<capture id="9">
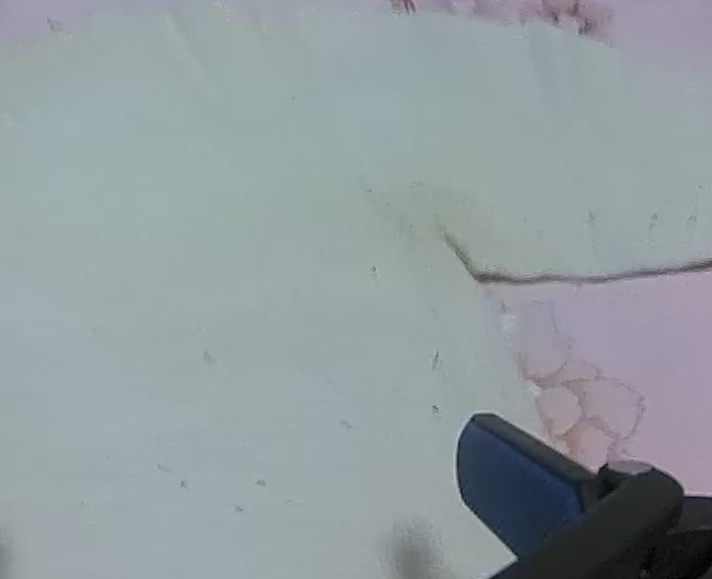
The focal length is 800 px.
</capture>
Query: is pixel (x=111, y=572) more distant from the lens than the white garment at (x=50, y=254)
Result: nope
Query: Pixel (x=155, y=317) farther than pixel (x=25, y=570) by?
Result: about 55 millimetres
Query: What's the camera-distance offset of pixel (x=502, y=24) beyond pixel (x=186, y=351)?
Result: about 123 millimetres
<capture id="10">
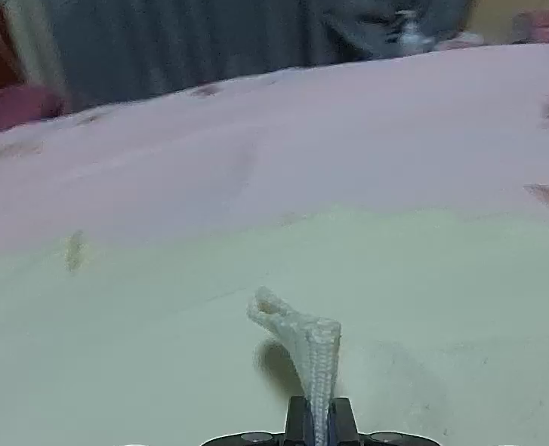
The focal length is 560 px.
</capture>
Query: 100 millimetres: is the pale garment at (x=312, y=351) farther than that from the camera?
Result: yep
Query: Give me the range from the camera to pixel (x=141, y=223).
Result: about 337 millimetres
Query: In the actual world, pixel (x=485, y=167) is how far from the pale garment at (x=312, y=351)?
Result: about 215 millimetres
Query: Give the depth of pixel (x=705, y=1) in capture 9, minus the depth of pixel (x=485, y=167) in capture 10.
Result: 60 millimetres
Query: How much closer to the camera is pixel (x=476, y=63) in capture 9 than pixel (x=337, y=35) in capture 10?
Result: 1096 millimetres
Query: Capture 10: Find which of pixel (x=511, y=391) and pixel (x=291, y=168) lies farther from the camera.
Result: pixel (x=291, y=168)
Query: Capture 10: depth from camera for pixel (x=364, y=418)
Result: about 197 millimetres
